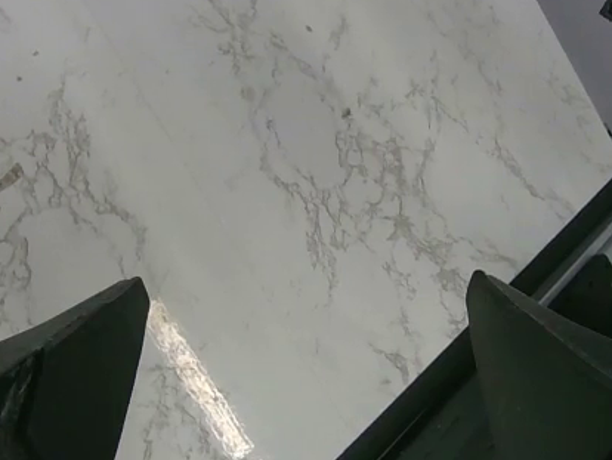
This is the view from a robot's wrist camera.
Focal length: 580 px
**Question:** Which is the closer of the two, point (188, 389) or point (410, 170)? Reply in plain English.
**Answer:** That would be point (188, 389).

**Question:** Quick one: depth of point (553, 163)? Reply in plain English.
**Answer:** Somewhere near 65.4 centimetres.

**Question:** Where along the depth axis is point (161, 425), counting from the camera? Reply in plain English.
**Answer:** About 39.4 centimetres from the camera.

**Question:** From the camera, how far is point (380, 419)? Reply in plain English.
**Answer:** Roughly 48.1 centimetres from the viewpoint.

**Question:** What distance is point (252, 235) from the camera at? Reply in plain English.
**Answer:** It's about 45.3 centimetres away.

